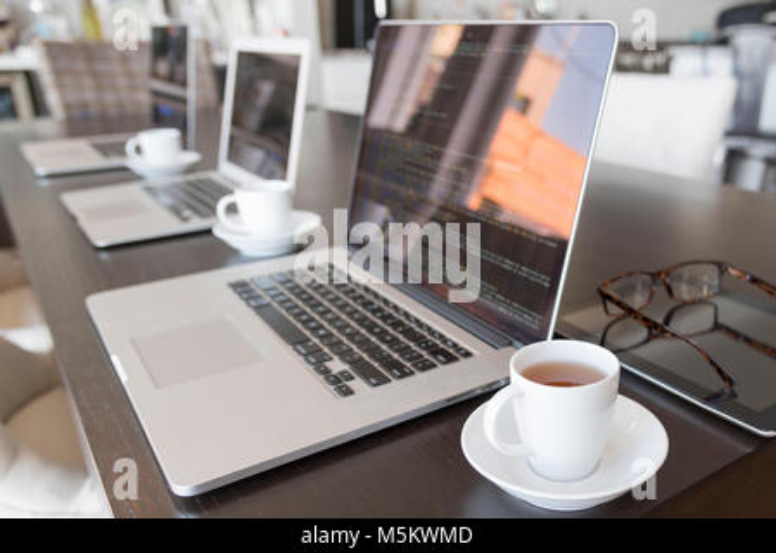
<question>Give the depth of the white saucer at 591,491 relative to the camera. (Unit: centimeters)</question>
<answer>~54.3cm</answer>
<question>which one closer to camera, the second white cup at 258,208 or the eyeglasses at 680,284?</question>
<answer>the eyeglasses</answer>
<question>How far off is the laptop keyboard at 346,329 from whoever took this picture (centimeters)?</question>
<answer>~72.0cm</answer>
<question>Could you tell me the width of the white coffee cup at 557,410 (centimeters)?</question>
<answer>~7.7cm</answer>
<question>I'd like the real length of the second white cup at 258,208, please. (Unit: centimeters)</question>
<answer>~7.1cm</answer>
<question>Estimate the distance that separates the white coffee cup at 557,410 and the white saucer at 591,491. (Unit: centimeters)</question>
<answer>~5.1cm</answer>
<question>What is the depth value of the white coffee cup at 557,410 (centimeters)?</question>
<answer>~53.9cm</answer>
